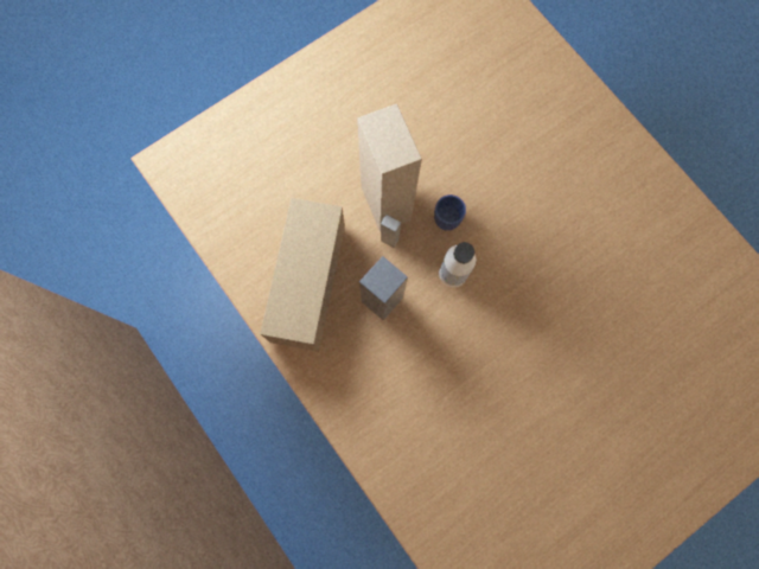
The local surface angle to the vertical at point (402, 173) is 0 degrees.
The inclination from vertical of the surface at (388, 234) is 1 degree.
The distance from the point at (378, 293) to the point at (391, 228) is 13 centimeters.
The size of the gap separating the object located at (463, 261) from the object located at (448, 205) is 5 centimeters.
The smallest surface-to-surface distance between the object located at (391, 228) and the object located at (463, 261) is 8 centimeters.
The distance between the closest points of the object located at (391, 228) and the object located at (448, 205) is 7 centimeters.
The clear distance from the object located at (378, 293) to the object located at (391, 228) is 6 centimeters.
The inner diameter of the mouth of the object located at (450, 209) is 4 centimeters.
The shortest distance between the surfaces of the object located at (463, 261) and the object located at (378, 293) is 7 centimeters.
